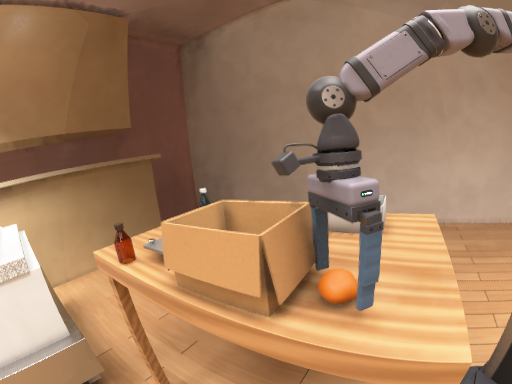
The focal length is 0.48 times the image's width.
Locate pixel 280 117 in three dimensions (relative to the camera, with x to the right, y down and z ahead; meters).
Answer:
(0.326, -0.993, 3.188)

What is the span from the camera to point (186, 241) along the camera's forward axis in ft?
1.32

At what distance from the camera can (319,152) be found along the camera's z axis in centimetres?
32.5

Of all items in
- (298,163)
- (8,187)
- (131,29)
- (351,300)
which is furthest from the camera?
(131,29)

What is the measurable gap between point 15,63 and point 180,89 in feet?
9.48

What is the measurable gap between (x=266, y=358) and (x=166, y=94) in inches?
156.12

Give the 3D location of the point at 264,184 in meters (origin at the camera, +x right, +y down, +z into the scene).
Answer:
(0.122, -0.108, 3.547)

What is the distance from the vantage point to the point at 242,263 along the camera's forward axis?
0.34 metres

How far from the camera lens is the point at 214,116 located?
12.416ft

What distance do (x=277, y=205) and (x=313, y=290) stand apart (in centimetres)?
18.7

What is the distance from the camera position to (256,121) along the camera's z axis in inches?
133.76

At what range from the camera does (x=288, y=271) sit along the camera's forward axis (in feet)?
1.19

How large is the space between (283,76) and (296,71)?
19.6 centimetres

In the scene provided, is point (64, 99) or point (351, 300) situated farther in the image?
point (64, 99)

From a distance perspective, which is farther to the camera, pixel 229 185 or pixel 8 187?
pixel 229 185

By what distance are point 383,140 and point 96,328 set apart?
322.4cm

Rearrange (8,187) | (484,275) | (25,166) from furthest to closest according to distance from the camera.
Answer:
(25,166) → (8,187) → (484,275)

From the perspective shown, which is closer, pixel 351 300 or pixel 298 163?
pixel 298 163

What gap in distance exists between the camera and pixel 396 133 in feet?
8.01

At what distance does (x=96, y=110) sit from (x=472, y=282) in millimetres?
3722

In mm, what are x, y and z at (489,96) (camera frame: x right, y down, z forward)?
(2562, -1048, 1704)

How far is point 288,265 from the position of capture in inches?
14.42

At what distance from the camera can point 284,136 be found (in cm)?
321.8
